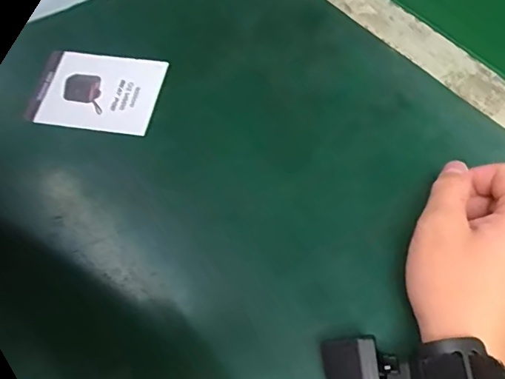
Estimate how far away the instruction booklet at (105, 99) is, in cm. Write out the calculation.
Endpoints: (38, 83), (157, 98)
Actual size ≈ 9.3 cm
Apparent size = √((157 - 38)² + (98 - 83)²) = 120 px
Focal length ≈ 490 px
Distance = focal length · actual size / apparent size = 490 · 9.3 / 120 = 38.0 cm
